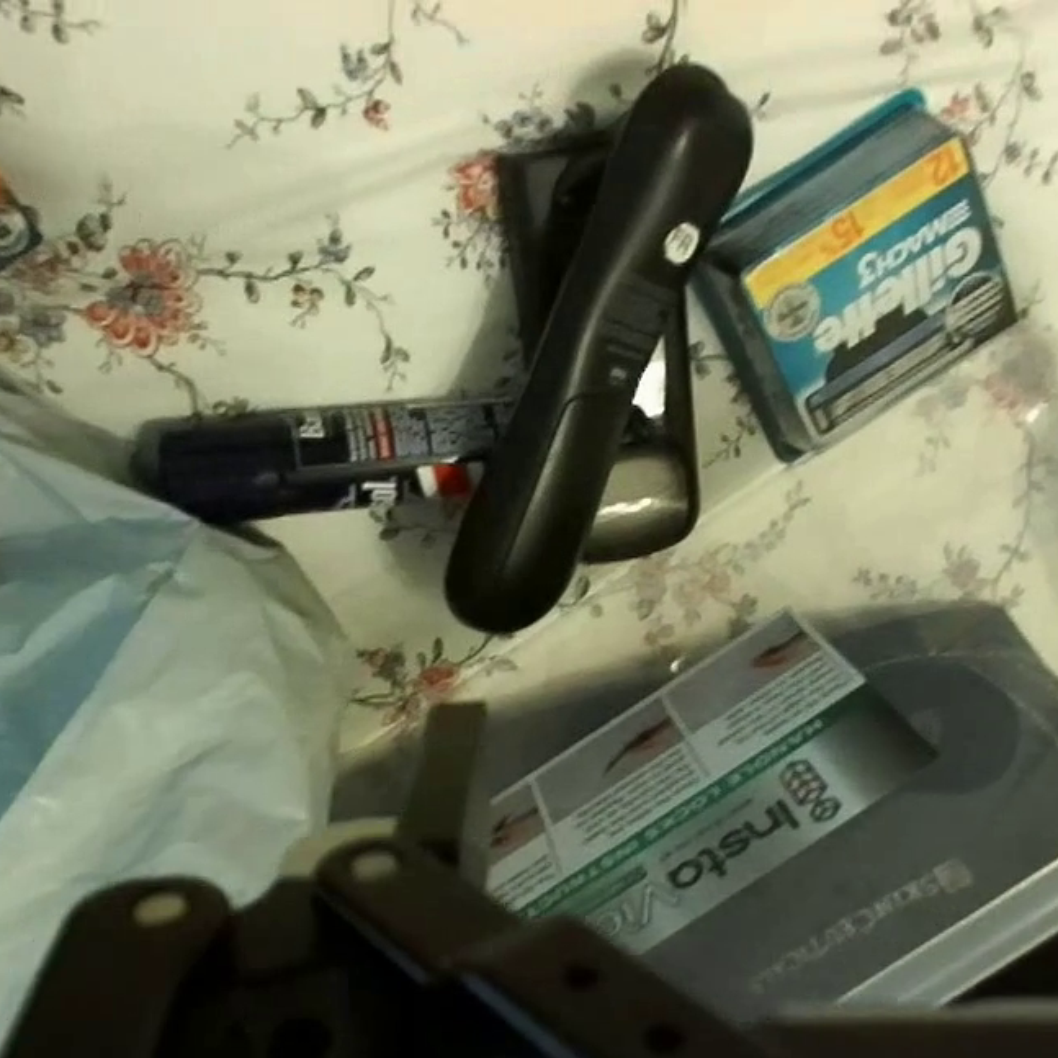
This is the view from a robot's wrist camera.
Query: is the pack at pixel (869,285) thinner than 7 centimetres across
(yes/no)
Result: No.
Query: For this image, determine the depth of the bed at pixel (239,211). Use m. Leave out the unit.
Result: 0.383
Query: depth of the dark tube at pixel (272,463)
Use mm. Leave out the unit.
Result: 402
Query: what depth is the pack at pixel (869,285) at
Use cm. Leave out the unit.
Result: 41.3
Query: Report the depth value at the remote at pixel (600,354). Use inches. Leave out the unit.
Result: 15.3
